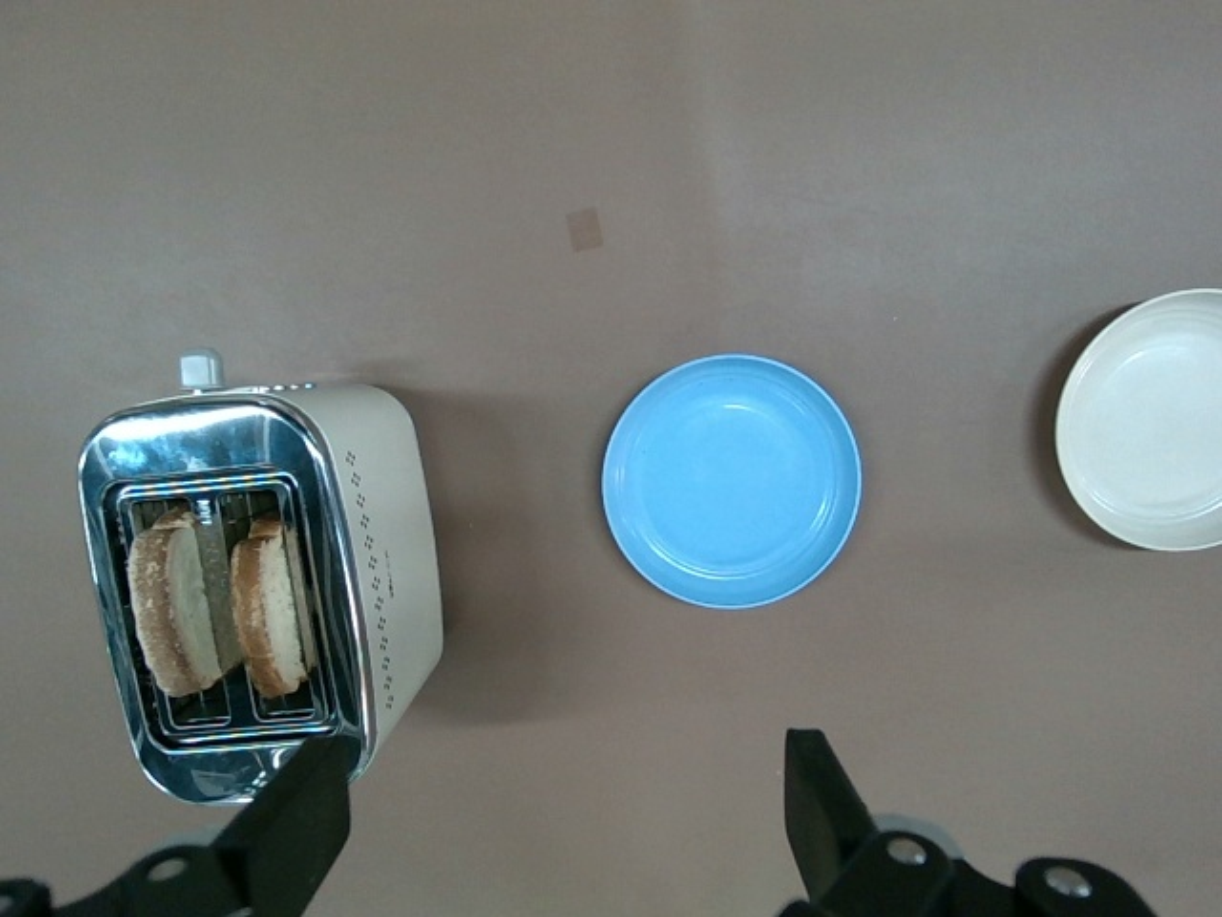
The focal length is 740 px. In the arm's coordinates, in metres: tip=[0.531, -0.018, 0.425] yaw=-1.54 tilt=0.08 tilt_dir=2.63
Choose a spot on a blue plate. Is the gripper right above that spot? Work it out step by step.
Blue plate: at (732, 469)
Going straight down, the gripper lands at: (627, 460)
Gap right in the image ≈ 0.083 m
Gap up in the image ≈ -0.009 m
Image right, in the arm's axes = (cos(yaw), sin(yaw)) = (cos(-1.54), sin(-1.54)) = (0.031, -1.000)
Image up, in the arm's axes = (-sin(yaw), cos(yaw)) = (1.000, 0.031)
Move = gap right × image right + gap up × image up = 0.083 × (0.031, -1.000) + (-0.009) × (1.000, 0.031) = (-0.006, -0.083) m
New position = tip + move = (0.531, -0.018) + (-0.006, -0.083) = (0.525, -0.101) m
Distance to move = √((-0.006)² + (-0.083)²) = 0.083 m
Lined up (within 0.02 m)? 0.083 ≥ 0.02, so no
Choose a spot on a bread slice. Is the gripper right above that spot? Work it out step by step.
Bread slice: at (260, 583)
Going straight down, the gripper lands at: (627, 460)
Gap right in the image ≈ -0.190 m
Gap up in the image ≈ -0.033 m
Image right, in the arm's axes = (cos(yaw), sin(yaw)) = (cos(-1.54), sin(-1.54)) = (0.031, -1.000)
Image up, in the arm's axes = (-sin(yaw), cos(yaw)) = (1.000, 0.031)
Move = gap right × image right + gap up × image up = -0.190 × (0.031, -1.000) + (-0.033) × (1.000, 0.031) = (-0.039, 0.189) m
New position = tip + move = (0.531, -0.018) + (-0.039, 0.189) = (0.492, 0.171) m
Distance to move = √((-0.039)² + 0.189²) = 0.193 m
Lined up (within 0.02 m)? 0.193 ≥ 0.02, so no
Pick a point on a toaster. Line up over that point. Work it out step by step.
Toaster: at (325, 457)
Going straight down, the gripper lands at: (627, 460)
Gap right in the image ≈ -0.167 m
Gap up in the image ≈ 0.029 m
Image right, in the arm's axes = (cos(yaw), sin(yaw)) = (cos(-1.54), sin(-1.54)) = (0.031, -1.000)
Image up, in the arm's axes = (-sin(yaw), cos(yaw)) = (1.000, 0.031)
Move = gap right × image right + gap up × image up = -0.167 × (0.031, -1.000) + 0.029 × (1.000, 0.031) = (0.024, 0.168) m
New position = tip + move = (0.531, -0.018) + (0.024, 0.168) = (0.555, 0.150) m
Distance to move = √(0.024² + 0.168²) = 0.170 m
Lined up to begin with (within 0.02 m)? 0.170 ≥ 0.02, so no
